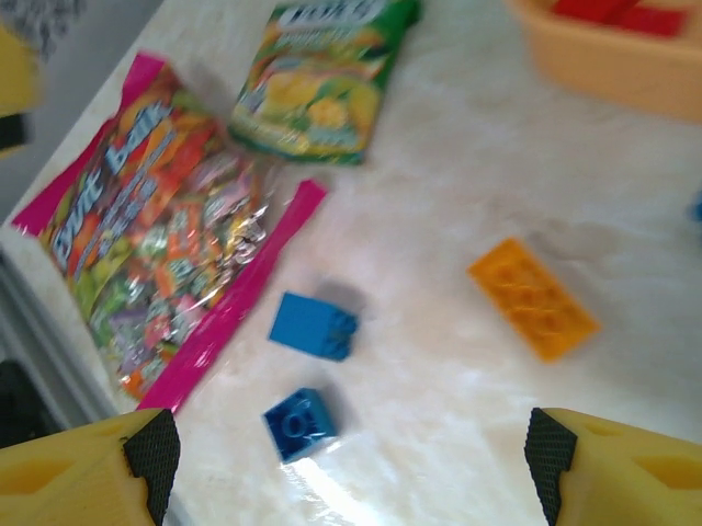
[request] If this photo were flipped vertically, which side would the long orange brick at (534, 298) be on, right or left?
[reply] Right
[request] To make the long orange brick at (534, 298)'s bounding box enclose the green packet at (324, 82) as well, do you extend it on the right or left side?
[reply] Left
[request] Suppose you stand behind the camera facing the same way. Which shoulder, left or right, is the candy bag at (154, 263) closer to?
[reply] Left
